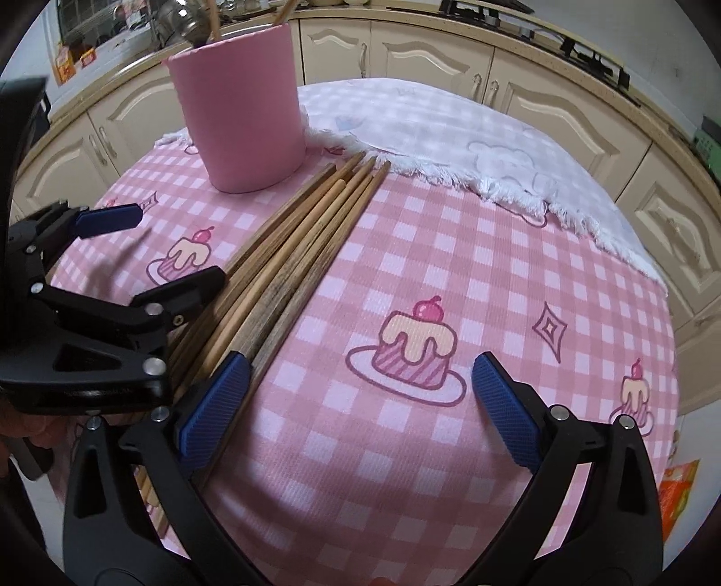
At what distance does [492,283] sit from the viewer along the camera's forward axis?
0.461 ft

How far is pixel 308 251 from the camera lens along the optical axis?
14.6cm

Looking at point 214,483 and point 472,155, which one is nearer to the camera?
point 214,483

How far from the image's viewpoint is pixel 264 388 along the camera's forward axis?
11.2 centimetres

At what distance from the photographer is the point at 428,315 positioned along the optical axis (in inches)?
5.17

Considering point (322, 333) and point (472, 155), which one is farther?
point (472, 155)

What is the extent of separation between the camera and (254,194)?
0.177m

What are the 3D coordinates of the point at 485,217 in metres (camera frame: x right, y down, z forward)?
(0.080, -0.039, 0.167)

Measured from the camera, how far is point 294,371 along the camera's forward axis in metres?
0.116

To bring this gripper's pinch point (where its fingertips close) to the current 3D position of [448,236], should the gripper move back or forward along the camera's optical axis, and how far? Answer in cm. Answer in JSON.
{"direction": "forward", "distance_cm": 2.8}

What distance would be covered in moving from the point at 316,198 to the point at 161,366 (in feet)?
0.439

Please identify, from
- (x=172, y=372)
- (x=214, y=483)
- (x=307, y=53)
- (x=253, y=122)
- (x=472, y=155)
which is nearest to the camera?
(x=214, y=483)

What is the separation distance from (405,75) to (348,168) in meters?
0.706

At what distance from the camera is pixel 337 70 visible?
0.815 m

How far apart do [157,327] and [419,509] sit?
125mm

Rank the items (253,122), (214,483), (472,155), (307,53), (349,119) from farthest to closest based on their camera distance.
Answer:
(307,53) > (349,119) > (472,155) > (253,122) > (214,483)

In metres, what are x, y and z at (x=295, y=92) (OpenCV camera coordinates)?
(-0.046, -0.126, 0.155)

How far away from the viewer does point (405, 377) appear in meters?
0.115

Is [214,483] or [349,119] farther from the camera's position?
[349,119]

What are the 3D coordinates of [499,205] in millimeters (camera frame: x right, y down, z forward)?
(95, -51, 174)

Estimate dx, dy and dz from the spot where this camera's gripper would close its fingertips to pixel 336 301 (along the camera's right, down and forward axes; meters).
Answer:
(-0.014, -0.025, 0.006)

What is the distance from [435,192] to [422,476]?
0.544 feet

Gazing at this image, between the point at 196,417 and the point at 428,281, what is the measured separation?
12.0cm

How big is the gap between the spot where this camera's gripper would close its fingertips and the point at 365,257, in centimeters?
5.1

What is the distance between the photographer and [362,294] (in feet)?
0.450

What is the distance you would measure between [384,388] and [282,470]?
0.058 metres

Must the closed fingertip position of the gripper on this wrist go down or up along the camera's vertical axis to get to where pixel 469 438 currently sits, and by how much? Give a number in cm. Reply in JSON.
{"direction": "down", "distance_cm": 3.3}
